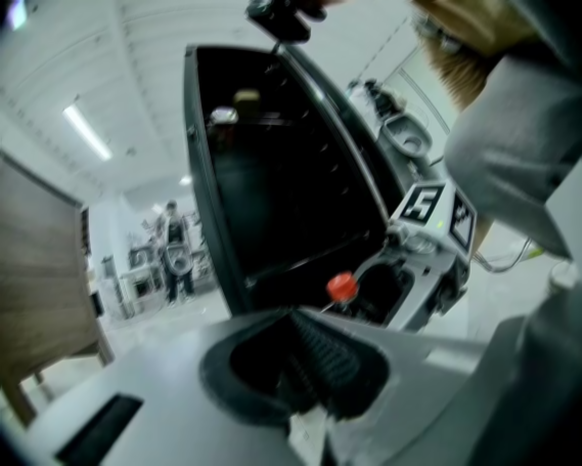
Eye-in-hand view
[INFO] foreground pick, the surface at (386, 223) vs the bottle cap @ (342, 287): bottle cap @ (342, 287)
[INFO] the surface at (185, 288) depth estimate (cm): 206.8
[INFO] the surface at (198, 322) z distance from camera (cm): 99.0
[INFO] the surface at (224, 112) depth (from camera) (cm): 29.1
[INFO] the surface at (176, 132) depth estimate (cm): 227.5
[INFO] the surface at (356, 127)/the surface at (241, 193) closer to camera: surface at (356, 127)
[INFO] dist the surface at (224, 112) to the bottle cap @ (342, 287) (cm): 42.7
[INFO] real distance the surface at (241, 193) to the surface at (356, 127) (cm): 39.9
